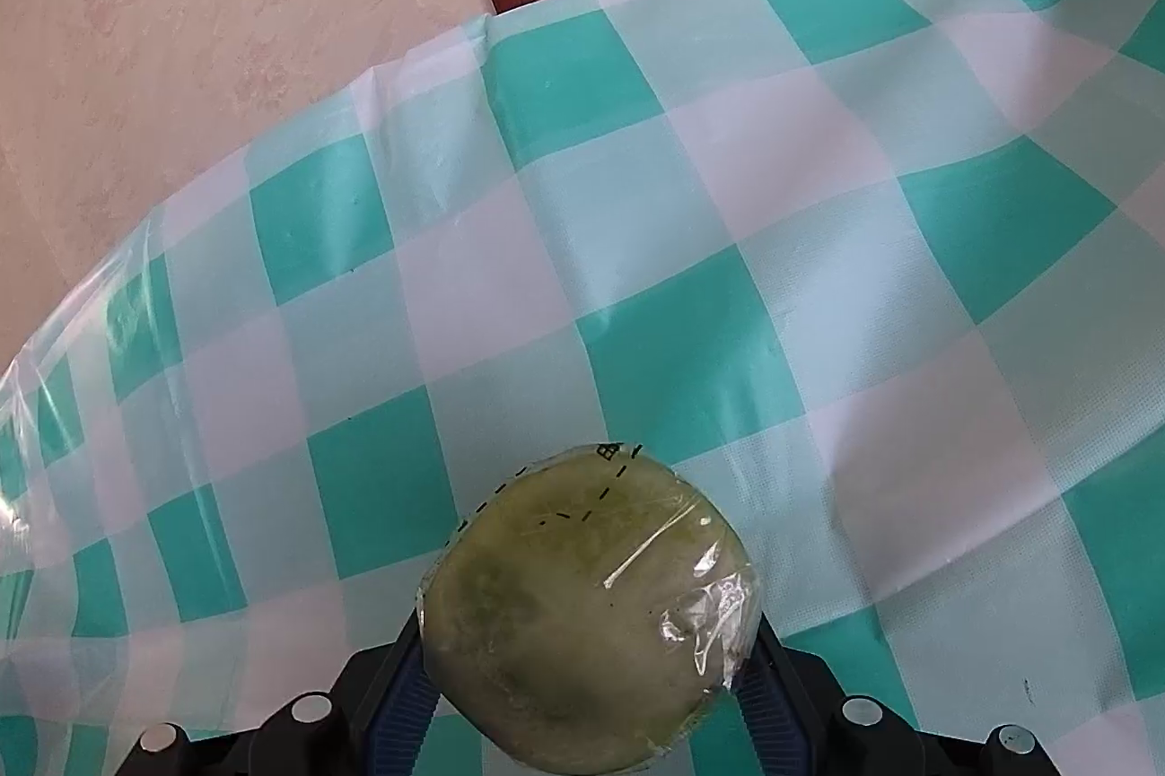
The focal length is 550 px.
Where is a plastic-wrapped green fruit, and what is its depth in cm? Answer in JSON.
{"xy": [592, 608], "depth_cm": 8.8}
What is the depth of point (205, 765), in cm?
6.2
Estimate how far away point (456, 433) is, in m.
0.182
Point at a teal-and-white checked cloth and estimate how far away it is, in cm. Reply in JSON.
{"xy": [936, 265], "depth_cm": 13.0}
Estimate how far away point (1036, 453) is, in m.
0.092
